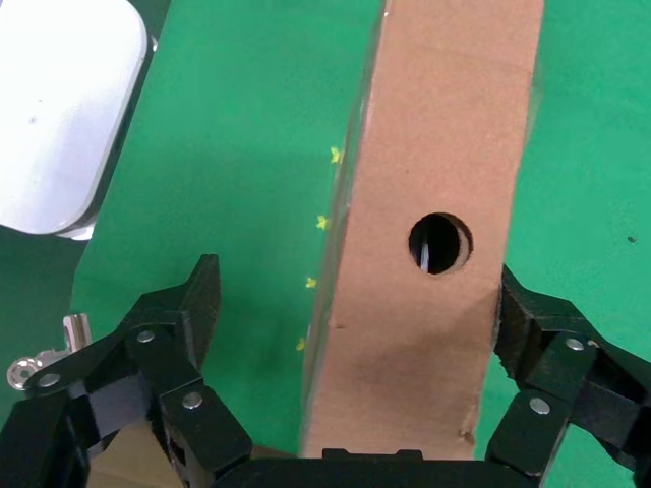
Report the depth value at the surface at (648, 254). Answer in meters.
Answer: 0.378 m
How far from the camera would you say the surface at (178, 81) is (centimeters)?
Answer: 39.4 cm
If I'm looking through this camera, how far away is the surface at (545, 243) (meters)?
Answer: 0.381 m
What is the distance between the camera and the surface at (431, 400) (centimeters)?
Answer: 12.9 cm
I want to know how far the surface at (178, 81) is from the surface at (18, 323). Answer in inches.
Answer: 42.3 in
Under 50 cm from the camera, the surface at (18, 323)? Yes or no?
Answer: no
